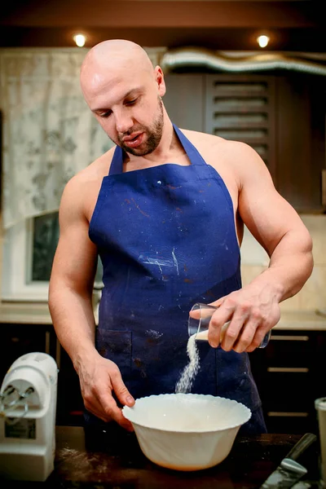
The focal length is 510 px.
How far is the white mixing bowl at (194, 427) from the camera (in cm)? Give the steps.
Endpoints: (122, 414), (251, 414)
Physical size ≈ 24.4 cm
Apparent size = 251 − 122 = 129 px
Distance = focal length × physical size ÷ apparent size = 510 × 24.4 ÷ 129 = 96.5 cm
